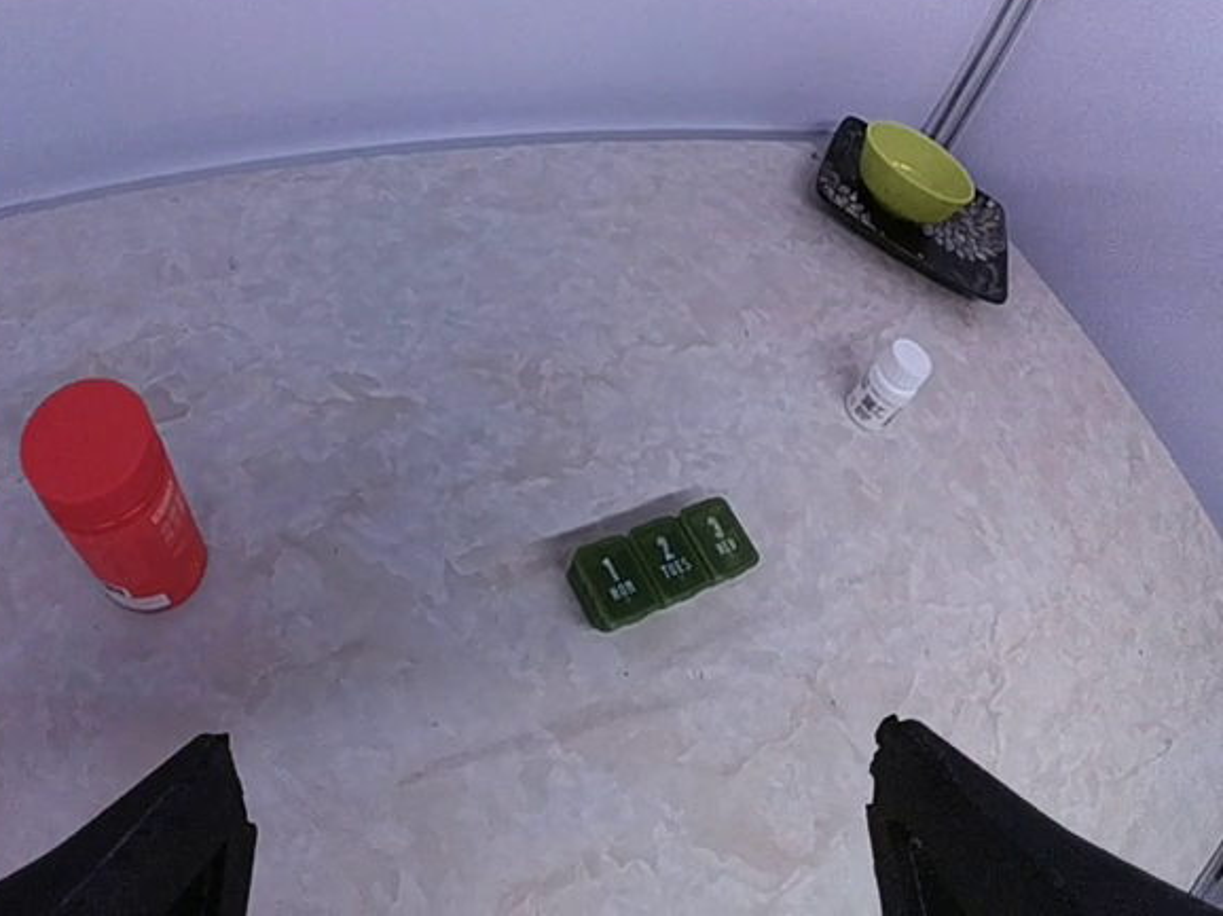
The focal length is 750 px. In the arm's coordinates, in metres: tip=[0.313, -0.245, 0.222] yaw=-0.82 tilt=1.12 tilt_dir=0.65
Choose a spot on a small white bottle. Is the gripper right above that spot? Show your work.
Small white bottle: at (900, 371)
Where the gripper would land: (442, 857)
Offset right in the image ~ 0.249 m
Offset up in the image ~ 0.249 m
Image right, in the arm's axes = (cos(yaw), sin(yaw)) = (cos(-0.82), sin(-0.82)) = (0.682, -0.731)
Image up, in the arm's axes = (-sin(yaw), cos(yaw)) = (0.731, 0.682)
Move = offset right * image right + offset up * image up = 0.249 * (0.682, -0.731) + 0.249 * (0.731, 0.682) = (0.352, -0.012) m
New position = tip + move = (0.313, -0.245) + (0.352, -0.012) = (0.665, -0.257) m
Distance to move = sqrt(0.352**2 + (-0.012)**2) = 0.352 m
Lined up (within 0.02 m)? 0.352 >= 0.02, so no
